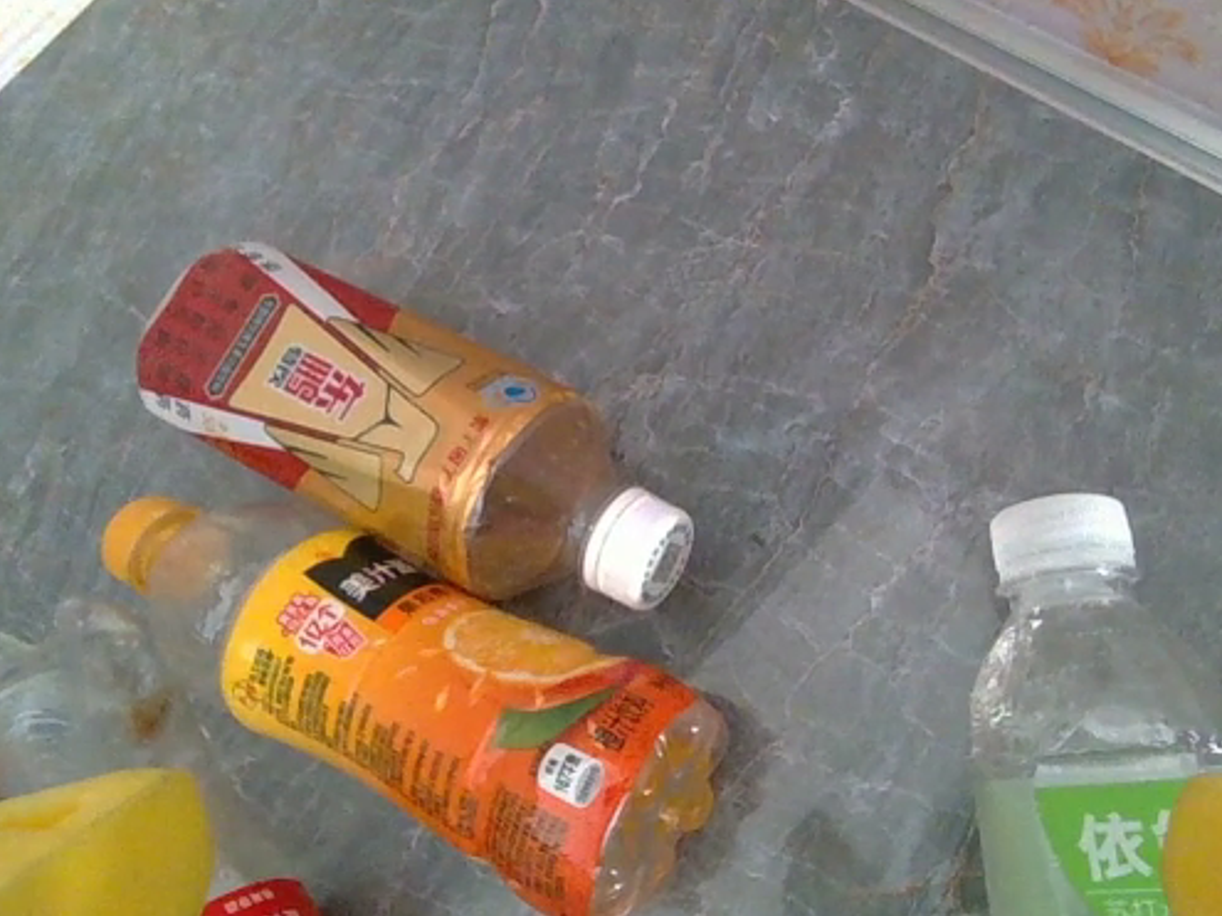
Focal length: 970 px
> Were this image turned on its side clockwise, would the green-label bottle near (1094, 786) be shown below or above the orange bottle near (465, 722)?
below
> In a right-to-left scan of the image, is the red-gold bottle near (366, 425) met before or after the midpoint?
after
> Excluding the object nearer the left edge of the view, which one remains, the orange bottle near (465, 722) or the green-label bottle near (1094, 786)?
the green-label bottle
